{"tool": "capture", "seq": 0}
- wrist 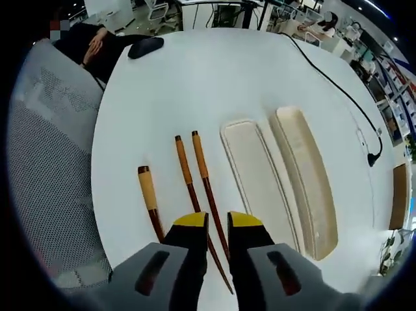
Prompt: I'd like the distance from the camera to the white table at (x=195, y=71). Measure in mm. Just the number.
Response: 224

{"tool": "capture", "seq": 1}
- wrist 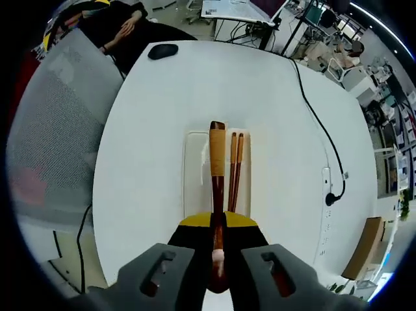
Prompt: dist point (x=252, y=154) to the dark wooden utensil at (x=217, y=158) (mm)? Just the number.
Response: 165

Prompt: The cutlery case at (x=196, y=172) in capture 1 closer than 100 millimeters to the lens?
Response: no

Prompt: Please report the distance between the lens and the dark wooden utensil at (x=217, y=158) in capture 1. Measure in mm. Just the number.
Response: 131

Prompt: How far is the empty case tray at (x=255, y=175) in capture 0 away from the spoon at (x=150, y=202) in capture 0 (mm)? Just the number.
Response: 132

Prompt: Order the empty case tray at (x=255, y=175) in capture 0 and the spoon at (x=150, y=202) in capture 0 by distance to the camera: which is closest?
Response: spoon

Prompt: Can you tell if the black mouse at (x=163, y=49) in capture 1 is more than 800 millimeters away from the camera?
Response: no

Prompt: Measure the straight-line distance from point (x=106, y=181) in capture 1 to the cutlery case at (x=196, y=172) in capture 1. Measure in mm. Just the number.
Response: 205

